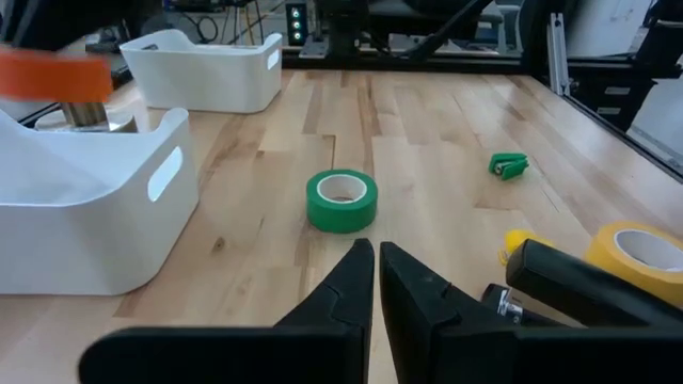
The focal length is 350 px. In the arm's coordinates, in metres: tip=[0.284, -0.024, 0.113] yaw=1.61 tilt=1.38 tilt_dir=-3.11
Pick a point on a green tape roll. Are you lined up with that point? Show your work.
Green tape roll: at (339, 188)
Spot straight below the gripper: below the image
Error right in the image ≈ -0.011 m
Error up in the image ≈ 0.187 m
Image right, in the arm's axes = (cos(yaw), sin(yaw)) = (cos(1.61), sin(1.61)) = (-0.039, 0.999)
Image up, in the arm's axes = (-sin(yaw), cos(yaw)) = (-0.999, -0.039)
Move = error right × image right + error up × image up = -0.011 × (-0.039, 0.999) + 0.187 × (-0.999, -0.039) = (-0.186, -0.018) m
New position = tip + move = (0.284, -0.024) + (-0.186, -0.018) = (0.098, -0.042) m
Distance to move = √((-0.186)² + (-0.018)²) = 0.187 m
Lined up (within 0.02 m)? 0.187 ≥ 0.02, so no
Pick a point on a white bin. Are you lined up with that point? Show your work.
White bin: at (86, 251)
Spot straight below the gripper: below the image
Error right in the image ≈ -0.157 m
Error up in the image ≈ 0.069 m
Image right, in the arm's axes = (cos(yaw), sin(yaw)) = (cos(1.61), sin(1.61)) = (-0.039, 0.999)
Image up, in the arm's axes = (-sin(yaw), cos(yaw)) = (-0.999, -0.039)
Move = error right × image right + error up × image up = -0.157 × (-0.039, 0.999) + 0.069 × (-0.999, -0.039) = (-0.063, -0.160) m
New position = tip + move = (0.284, -0.024) + (-0.063, -0.160) = (0.221, -0.184) m
Distance to move = √((-0.063)² + (-0.160)²) = 0.172 m
Lined up (within 0.02 m)? 0.172 ≥ 0.02, so no
